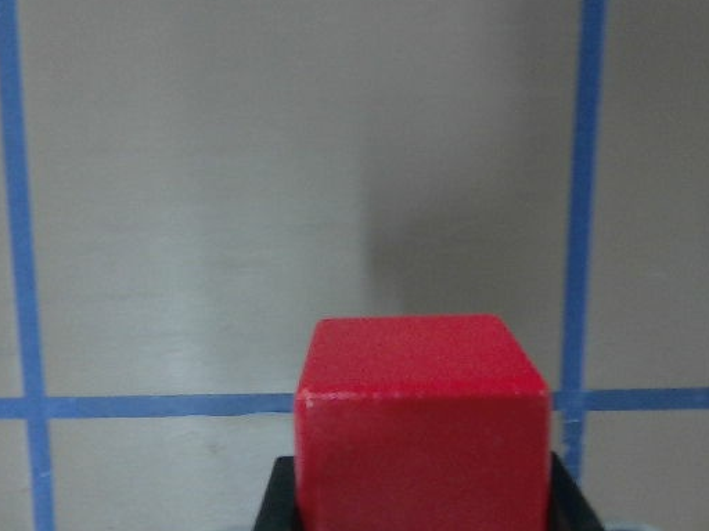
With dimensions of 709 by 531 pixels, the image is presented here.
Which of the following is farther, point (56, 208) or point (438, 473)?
point (56, 208)

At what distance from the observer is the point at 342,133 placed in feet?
0.905

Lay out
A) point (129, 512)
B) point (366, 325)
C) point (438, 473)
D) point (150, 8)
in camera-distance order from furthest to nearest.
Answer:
point (129, 512) > point (150, 8) > point (366, 325) > point (438, 473)

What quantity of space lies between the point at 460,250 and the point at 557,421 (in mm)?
91

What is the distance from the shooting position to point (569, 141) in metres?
0.273

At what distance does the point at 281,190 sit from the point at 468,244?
0.085 meters

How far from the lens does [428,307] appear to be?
286 millimetres

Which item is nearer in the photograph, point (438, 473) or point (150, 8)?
point (438, 473)

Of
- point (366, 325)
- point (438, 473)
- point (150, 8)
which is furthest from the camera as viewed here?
point (150, 8)

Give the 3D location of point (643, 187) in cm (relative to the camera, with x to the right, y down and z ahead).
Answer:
(12.4, -3.4, 27.5)

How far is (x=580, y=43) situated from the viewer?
266mm

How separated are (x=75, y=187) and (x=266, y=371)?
11.7 centimetres

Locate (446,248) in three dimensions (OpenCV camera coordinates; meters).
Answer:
(0.041, -0.008, 0.282)

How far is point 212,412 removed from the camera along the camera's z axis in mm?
297

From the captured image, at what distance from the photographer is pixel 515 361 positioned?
0.139m

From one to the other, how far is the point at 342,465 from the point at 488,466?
0.096 ft

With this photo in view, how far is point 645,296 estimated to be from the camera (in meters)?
0.282

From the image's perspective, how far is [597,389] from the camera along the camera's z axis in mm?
290

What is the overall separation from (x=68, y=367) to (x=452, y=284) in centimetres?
17.8

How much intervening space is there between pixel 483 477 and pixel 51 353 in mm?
233

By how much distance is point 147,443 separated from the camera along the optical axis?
0.300 meters

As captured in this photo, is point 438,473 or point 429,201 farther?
point 429,201

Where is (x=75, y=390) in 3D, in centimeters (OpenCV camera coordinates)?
(-12.8, 5.8, 29.7)
